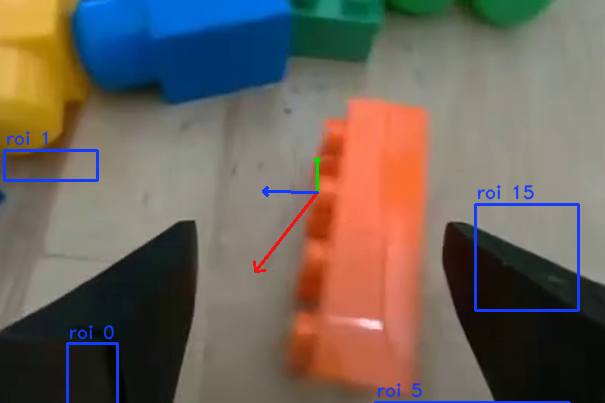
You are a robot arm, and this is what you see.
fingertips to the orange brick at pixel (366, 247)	0.9 cm
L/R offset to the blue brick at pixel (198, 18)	3.2 cm to the left
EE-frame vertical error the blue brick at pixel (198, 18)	4.6 cm up
